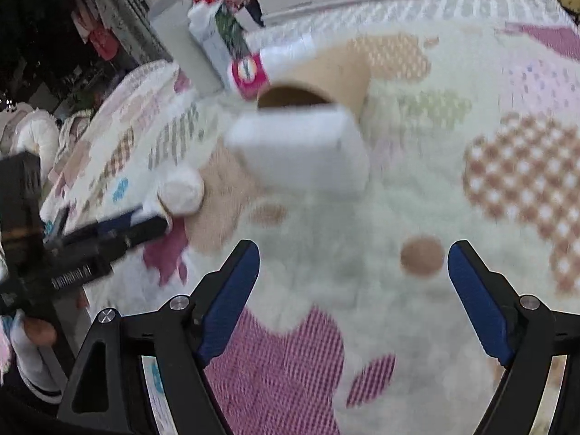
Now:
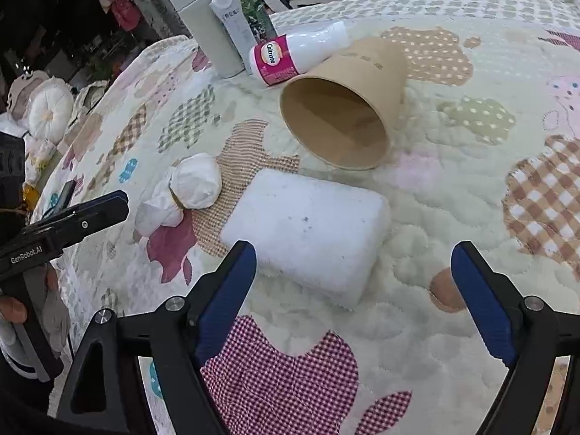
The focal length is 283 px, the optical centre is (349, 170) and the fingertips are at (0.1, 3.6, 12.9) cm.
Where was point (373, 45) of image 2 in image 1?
[339, 53]
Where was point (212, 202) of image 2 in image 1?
[197, 205]
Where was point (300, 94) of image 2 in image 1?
[274, 103]
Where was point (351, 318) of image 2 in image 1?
[332, 291]
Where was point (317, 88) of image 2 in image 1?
[288, 96]
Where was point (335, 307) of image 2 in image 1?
[317, 284]
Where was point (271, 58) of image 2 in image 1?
[247, 74]
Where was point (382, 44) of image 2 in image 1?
[347, 52]
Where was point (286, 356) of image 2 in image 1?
[277, 335]
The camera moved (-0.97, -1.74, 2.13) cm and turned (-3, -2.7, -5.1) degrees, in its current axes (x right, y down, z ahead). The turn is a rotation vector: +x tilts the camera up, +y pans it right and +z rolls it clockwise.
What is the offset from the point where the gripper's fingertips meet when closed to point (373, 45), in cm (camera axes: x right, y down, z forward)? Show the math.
Match in image 1: (339, 53)
Lens distortion: too large to triangulate
Depth ≈ 19.0 cm
Right of the camera ≈ 1.7 cm
Down from the camera ≈ -9.1 cm
Offset = (right, down, depth) − fingertips = (1.7, -9.1, 19.0) − (0.1, 3.6, 12.9) = (1.6, -12.7, 6.1) cm
Between the fingers? no
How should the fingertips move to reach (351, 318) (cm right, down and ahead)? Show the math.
Match in image 1: (332, 291)
Lens distortion: too large to triangulate
Depth ≈ 14.1 cm
Right of the camera ≈ 0.1 cm
Down from the camera ≈ 8.1 cm
Offset = (right, down, depth) − fingertips = (0.1, 8.1, 14.1) − (0.1, 3.6, 12.9) = (0.0, 4.5, 1.2) cm
Between the fingers? no
